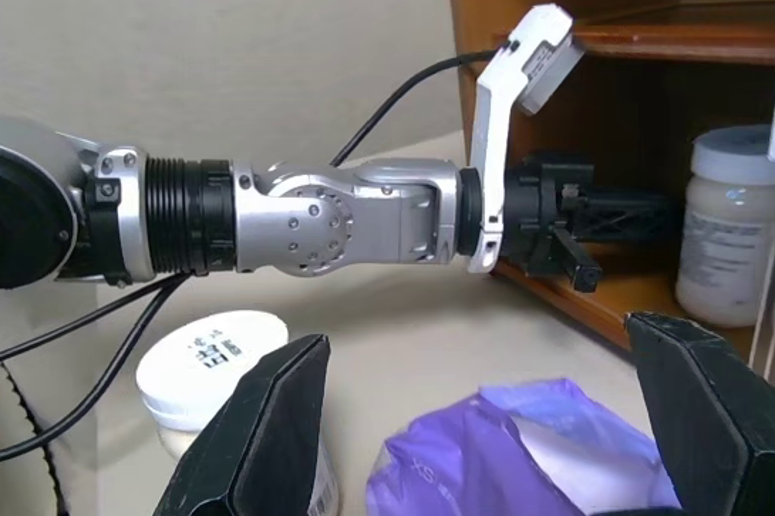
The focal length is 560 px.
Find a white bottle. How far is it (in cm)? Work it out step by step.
Position in the image: (734, 192)
Endpoints: (715, 324), (744, 127)
Size in the image = √((744 - 715)² + (324 - 127)²) = 199 px
Real size ≈ 9.4 cm
Distance = focal length · real size / size in the image = 560 · 9.4 / 199 = 26.5 cm
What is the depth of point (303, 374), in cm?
9.4
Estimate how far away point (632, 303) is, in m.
0.29
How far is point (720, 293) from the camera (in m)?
0.26
